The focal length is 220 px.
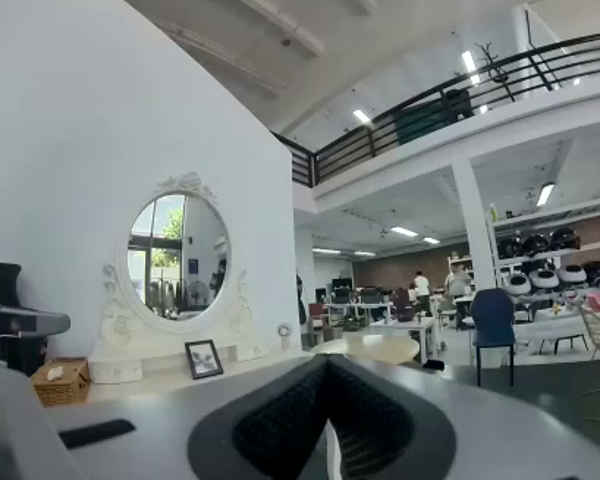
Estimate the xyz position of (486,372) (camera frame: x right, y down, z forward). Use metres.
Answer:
(2.055, 1.495, 1.725)

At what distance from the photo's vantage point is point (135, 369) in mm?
621

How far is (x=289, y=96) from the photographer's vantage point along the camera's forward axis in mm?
4883

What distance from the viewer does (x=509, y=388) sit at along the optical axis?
4.085 ft

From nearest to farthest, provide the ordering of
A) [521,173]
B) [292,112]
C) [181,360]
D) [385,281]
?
1. [181,360]
2. [521,173]
3. [292,112]
4. [385,281]

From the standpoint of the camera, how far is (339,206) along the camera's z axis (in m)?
3.595

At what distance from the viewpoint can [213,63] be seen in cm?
395.6

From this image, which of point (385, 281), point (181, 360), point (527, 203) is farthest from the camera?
point (385, 281)

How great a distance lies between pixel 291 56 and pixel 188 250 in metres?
5.306

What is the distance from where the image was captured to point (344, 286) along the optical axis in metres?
5.924

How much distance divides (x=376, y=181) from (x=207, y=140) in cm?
252.8

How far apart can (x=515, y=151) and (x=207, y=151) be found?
3151 mm

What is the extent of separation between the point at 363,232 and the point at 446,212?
2055 mm

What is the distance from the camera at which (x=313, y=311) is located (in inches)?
216.84

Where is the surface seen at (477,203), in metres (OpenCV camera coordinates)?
(1.951, -0.432, 1.985)

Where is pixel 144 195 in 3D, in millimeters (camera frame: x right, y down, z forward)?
(-670, -190, 864)

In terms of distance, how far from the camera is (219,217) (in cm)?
111.0

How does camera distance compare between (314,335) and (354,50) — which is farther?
(314,335)

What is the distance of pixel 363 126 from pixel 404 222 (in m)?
2.529

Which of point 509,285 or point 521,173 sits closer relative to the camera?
point 509,285

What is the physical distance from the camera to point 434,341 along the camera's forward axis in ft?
9.804

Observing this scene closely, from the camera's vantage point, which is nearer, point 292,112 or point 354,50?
point 354,50

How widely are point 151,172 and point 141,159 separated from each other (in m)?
0.077
